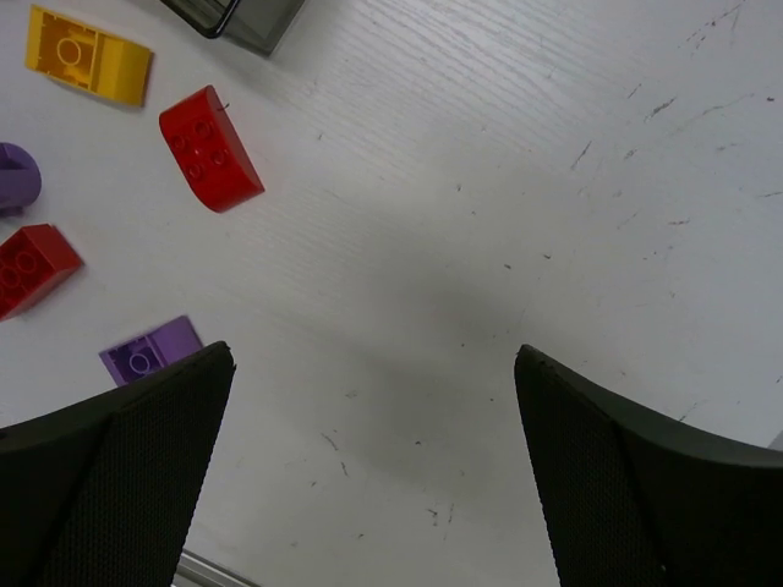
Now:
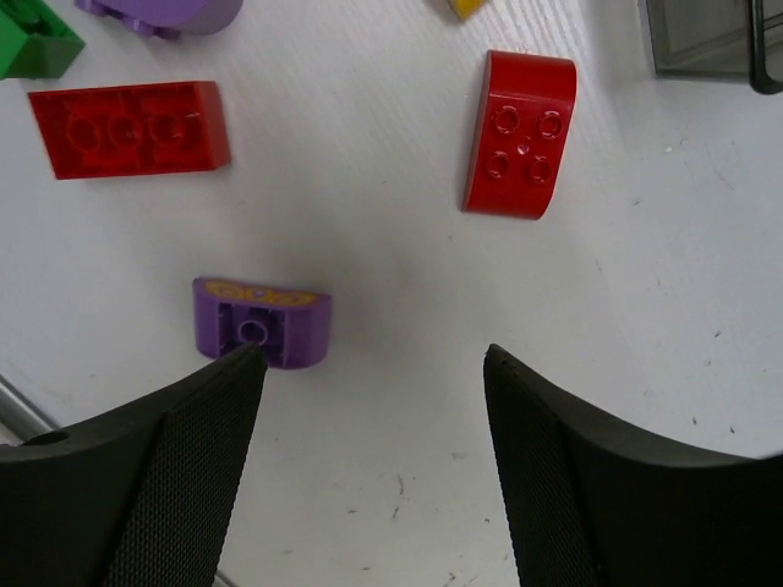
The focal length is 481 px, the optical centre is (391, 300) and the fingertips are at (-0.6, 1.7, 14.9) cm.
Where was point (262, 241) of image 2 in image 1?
[128, 303]
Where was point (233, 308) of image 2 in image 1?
[119, 352]
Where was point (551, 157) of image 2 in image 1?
[215, 145]
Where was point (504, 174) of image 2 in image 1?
[200, 173]
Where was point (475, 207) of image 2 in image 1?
[217, 206]
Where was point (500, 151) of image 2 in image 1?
[187, 161]
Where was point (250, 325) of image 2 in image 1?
[136, 358]
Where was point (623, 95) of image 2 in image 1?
[255, 81]
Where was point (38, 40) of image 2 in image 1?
out of view
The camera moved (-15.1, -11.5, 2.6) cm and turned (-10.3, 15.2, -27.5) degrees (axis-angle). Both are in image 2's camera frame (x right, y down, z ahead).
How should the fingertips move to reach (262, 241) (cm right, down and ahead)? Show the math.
Same point in image 1: (128, 303)
Lens distortion: small
Without the rotation = (128, 303) rotated by (10.3, -15.2, 27.5) degrees = (-22, 19)
Shift in x = -22 - 262 = -284 px
Pixels from centre = -22 - 391 = -413 px
Depth = (focal length · move right - pixels from centre · move ahead) / shift = (481 · (-15.1) - (-413) · 2.6) / (-284) = (-7263.1 - (-1073.8)) / (-284) = -6189.3 / (-284) = 21.8 cm
Right of the camera = (x - centre x) · depth / focal length = (262 - 391) · 21.8 / 481 = -5.8 cm
Down from the camera = (y - centre y) · depth / focal length = (241 - 300) · 21.8 / 481 = -2.7 cm
From the fingertips = (right, down, depth) - fingertips = (-5.8, -2.7, 21.8) - (-0.6, 1.7, 14.9) = (-5.2, -4.4, 6.9) cm
Between the fingers? no
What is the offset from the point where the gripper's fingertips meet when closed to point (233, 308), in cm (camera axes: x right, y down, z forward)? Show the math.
Same point in image 1: (119, 352)
Lens distortion: small
Without the rotation = (119, 352) rotated by (10.3, -15.2, 27.5) degrees = (-58, 70)
Shift in x = -58 - 233 = -291 px
Pixels from centre = -58 - 391 = -449 px
Depth = (focal length · move right - pixels from centre · move ahead) / shift = (481 · (-15.1) - (-449) · 2.6) / (-291) = (-7263.1 - (-1167.4)) / (-291) = -6095.7 / (-291) = 20.9 cm
Right of the camera = (x - centre x) · depth / focal length = (233 - 391) · 20.9 / 481 = -6.9 cm
Down from the camera = (y - centre y) · depth / focal length = (308 - 300) · 20.9 / 481 = 0.3 cm
From the fingertips = (right, down, depth) - fingertips = (-6.9, 0.3, 20.9) - (-0.6, 1.7, 14.9) = (-6.3, -1.4, 6.0) cm
Between the fingers? no
